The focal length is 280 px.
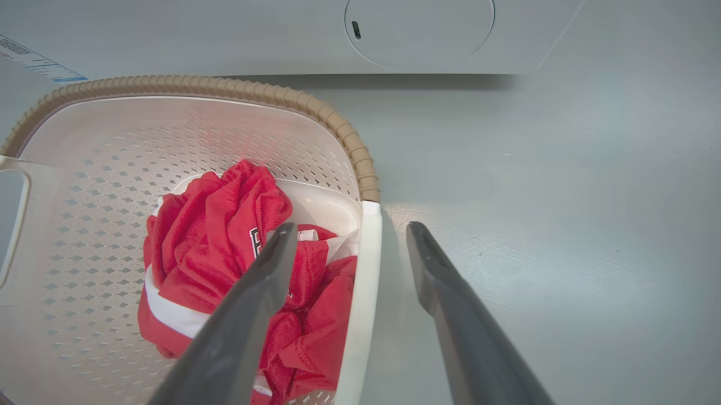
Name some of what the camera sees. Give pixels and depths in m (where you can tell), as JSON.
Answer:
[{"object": "round cover", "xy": [420, 28], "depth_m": 0.221}, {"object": "handle", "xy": [364, 293]}, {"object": "white appliance", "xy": [169, 40], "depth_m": 0.276}]

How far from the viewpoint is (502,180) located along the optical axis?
271mm

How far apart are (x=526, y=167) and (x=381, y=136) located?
0.15 meters

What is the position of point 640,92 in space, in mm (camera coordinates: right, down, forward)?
(270, -127, 254)

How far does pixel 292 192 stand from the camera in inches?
9.84

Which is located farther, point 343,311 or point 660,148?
point 660,148

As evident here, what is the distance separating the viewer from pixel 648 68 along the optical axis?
0.26 metres

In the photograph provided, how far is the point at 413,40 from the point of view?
235mm

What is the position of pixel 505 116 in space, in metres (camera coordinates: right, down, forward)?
(0.148, -0.110, 0.280)

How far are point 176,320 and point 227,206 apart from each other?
8.9 cm

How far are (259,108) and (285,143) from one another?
0.03 meters

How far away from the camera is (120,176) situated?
25.6cm

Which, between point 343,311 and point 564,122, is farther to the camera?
point 564,122

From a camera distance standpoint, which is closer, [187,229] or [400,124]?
[187,229]

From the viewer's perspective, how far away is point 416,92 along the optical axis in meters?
0.30

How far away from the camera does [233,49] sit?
0.28m

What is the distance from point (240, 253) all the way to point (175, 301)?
6.2 cm

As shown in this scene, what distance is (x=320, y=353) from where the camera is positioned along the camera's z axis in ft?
0.54
